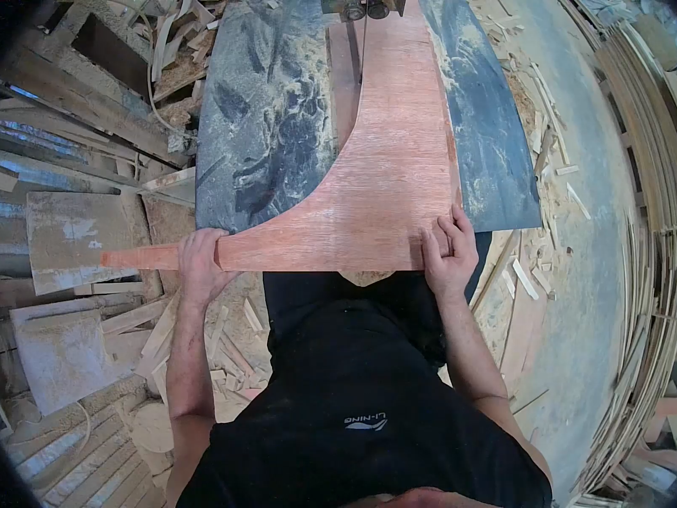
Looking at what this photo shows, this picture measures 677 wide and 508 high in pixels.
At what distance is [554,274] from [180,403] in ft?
5.27

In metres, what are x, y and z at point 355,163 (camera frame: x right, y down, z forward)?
(0.027, -0.147, 0.403)

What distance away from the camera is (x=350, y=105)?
1.369 feet

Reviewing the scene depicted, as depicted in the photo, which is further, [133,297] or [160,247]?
[133,297]

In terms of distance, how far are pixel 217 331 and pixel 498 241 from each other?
4.629 ft

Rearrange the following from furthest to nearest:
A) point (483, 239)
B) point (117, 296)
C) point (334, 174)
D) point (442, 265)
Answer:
point (117, 296)
point (483, 239)
point (334, 174)
point (442, 265)

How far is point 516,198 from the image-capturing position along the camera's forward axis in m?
0.42

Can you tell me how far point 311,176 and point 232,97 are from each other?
260 millimetres

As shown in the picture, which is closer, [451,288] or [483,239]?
[451,288]

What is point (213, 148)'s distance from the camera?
0.45 meters

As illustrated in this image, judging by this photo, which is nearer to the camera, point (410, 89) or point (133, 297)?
point (410, 89)

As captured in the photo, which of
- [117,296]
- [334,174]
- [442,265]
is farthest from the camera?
[117,296]

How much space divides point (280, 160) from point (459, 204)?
323 mm

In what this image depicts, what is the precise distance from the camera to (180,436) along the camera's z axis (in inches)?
9.54

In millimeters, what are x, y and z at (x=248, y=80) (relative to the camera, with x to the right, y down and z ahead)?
(-196, -363, 438)

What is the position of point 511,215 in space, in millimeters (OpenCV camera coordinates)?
(330, -75, 418)

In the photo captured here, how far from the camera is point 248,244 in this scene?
1.356 feet

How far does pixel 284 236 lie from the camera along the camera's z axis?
411 millimetres

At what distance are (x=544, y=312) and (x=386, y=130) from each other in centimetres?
132.4

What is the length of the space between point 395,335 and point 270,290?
0.32 m

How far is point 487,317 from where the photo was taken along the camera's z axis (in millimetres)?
1102

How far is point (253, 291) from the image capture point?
1.13 meters

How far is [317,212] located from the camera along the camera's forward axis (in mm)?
408
